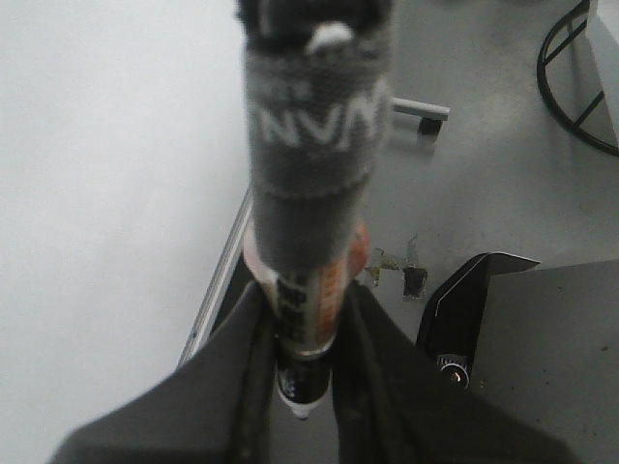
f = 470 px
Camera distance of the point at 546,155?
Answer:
1167 millimetres
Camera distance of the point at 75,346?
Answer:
321 millimetres
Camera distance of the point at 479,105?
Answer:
1254 millimetres
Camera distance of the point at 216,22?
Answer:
392 millimetres
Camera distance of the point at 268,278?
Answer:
91 millimetres
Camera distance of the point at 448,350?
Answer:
868 millimetres
